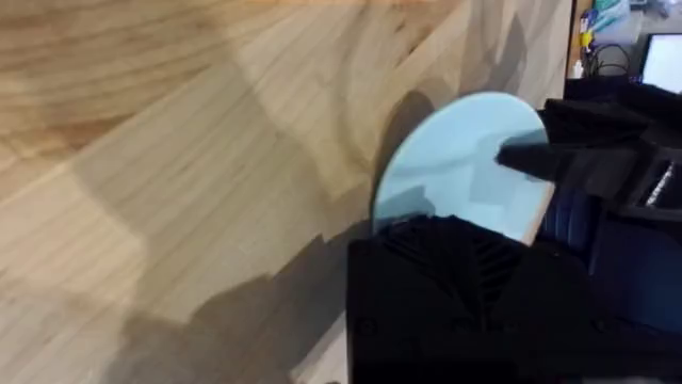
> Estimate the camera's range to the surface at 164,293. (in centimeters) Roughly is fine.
approximately 11 cm
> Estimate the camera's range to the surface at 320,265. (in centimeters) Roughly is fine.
approximately 16 cm
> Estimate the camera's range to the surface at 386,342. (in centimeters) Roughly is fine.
approximately 12 cm
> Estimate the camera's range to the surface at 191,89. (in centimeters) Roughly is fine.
approximately 10 cm
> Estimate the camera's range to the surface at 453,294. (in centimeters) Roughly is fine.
approximately 14 cm
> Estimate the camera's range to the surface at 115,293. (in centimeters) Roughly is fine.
approximately 10 cm
